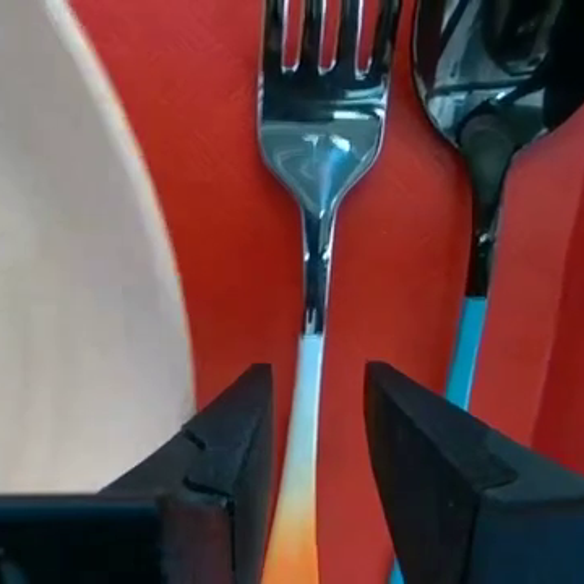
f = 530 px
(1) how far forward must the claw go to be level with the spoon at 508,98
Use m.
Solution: 0.019
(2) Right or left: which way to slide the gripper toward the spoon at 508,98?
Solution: right
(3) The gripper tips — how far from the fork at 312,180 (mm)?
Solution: 42
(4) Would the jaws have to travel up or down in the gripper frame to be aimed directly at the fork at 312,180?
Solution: up
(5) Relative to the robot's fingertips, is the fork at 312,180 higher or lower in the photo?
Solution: higher
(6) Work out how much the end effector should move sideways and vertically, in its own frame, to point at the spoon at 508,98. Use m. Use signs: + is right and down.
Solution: [0.037, -0.056]
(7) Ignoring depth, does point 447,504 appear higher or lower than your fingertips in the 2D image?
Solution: lower
